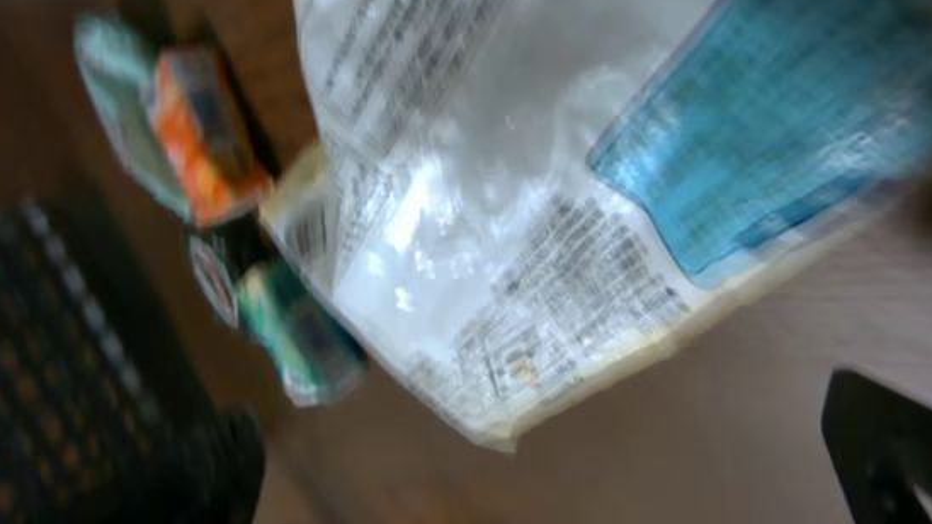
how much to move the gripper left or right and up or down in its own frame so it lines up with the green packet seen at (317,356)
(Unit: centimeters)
Shift 10.6 cm left and 10.3 cm down.

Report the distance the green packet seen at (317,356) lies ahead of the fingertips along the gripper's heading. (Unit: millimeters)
About 154 mm.

